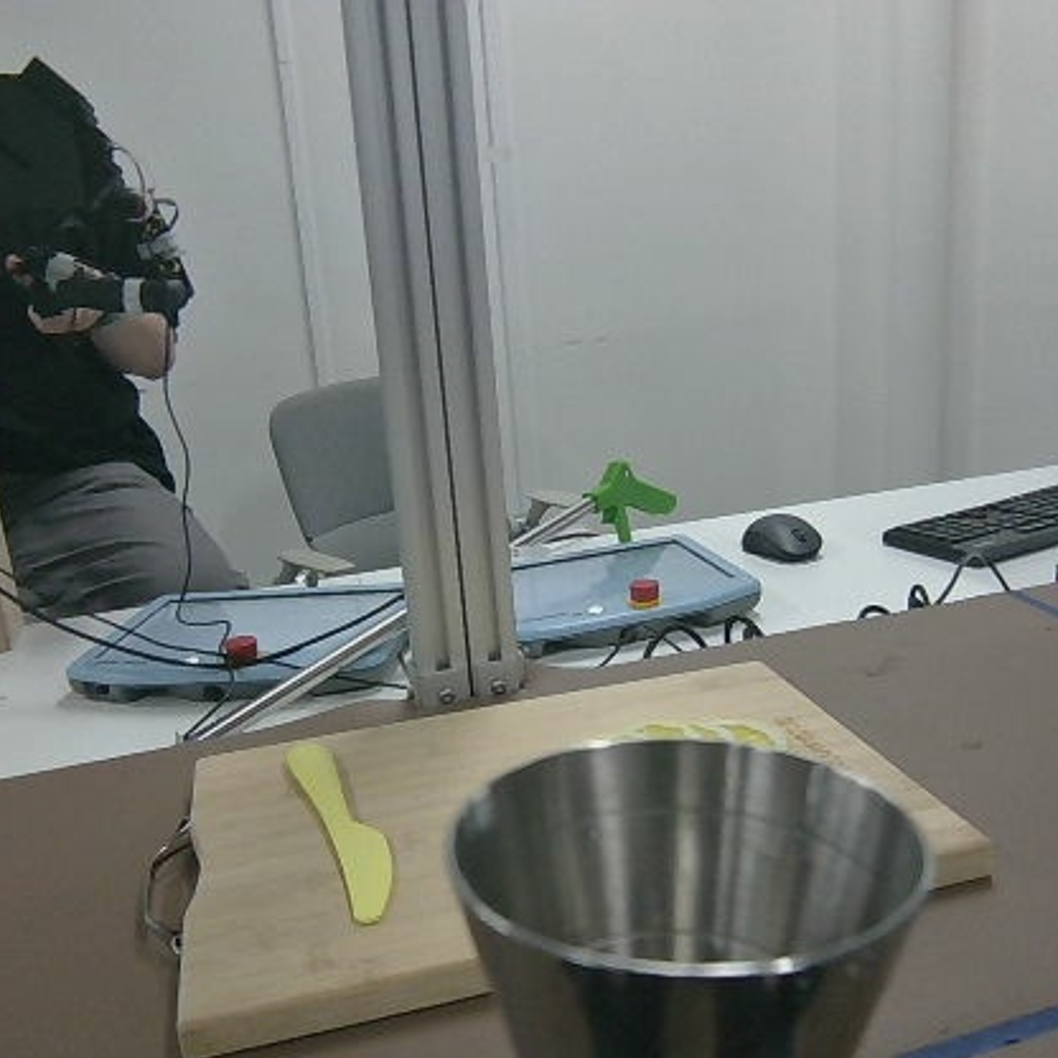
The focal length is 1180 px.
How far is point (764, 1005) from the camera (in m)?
0.132
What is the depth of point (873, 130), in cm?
267.5
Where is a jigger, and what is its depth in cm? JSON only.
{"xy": [693, 909], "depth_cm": 18.4}
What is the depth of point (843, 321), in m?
2.876
